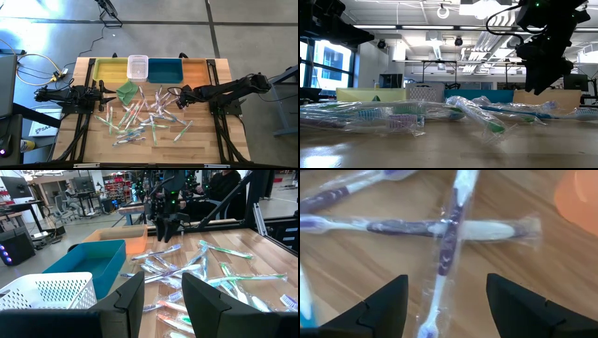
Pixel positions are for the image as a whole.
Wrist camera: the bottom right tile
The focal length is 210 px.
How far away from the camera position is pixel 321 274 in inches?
6.47

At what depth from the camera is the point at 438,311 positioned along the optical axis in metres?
0.159

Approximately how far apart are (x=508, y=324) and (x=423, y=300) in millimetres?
85

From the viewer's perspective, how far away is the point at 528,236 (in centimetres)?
15.7

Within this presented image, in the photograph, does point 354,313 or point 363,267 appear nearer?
point 354,313

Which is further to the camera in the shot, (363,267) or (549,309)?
(363,267)

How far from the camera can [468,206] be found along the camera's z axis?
0.521ft

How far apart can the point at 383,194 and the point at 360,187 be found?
2.1 centimetres

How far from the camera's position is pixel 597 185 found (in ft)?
0.494

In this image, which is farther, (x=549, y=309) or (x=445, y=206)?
(x=445, y=206)

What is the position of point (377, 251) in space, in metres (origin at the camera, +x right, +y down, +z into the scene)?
(-0.057, -0.002, 0.162)

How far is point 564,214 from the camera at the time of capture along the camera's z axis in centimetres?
15.5

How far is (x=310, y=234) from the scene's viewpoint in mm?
165

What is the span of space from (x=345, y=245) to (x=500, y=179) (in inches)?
5.15

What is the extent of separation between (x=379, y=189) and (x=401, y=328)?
0.115m

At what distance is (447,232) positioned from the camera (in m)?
0.152

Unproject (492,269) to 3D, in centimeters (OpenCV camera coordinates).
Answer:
(3.2, 1.1, 15.8)
